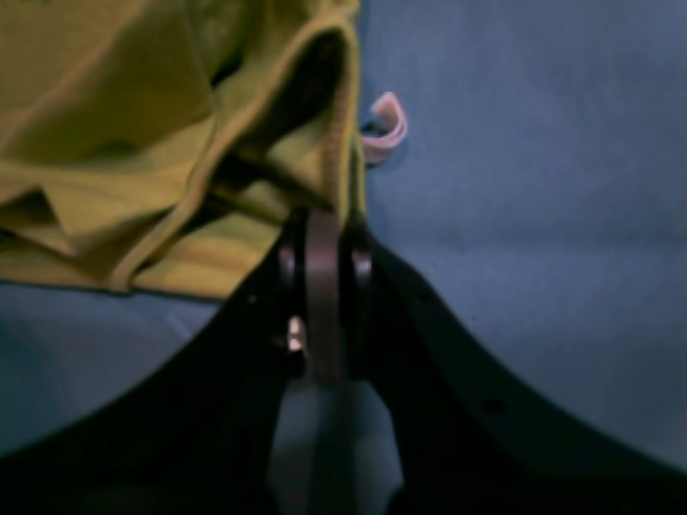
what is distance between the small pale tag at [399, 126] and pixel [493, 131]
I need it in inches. Approx. 1.1 inches.
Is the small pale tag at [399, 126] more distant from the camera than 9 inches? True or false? False.
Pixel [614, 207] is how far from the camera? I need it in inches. Approx. 4.2 inches.
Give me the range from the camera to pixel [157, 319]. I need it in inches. Approx. 5.9 inches.
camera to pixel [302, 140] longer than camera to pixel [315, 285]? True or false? True.
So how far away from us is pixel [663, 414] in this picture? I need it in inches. Approx. 4.0 inches.
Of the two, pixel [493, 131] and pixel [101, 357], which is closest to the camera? Pixel [493, 131].
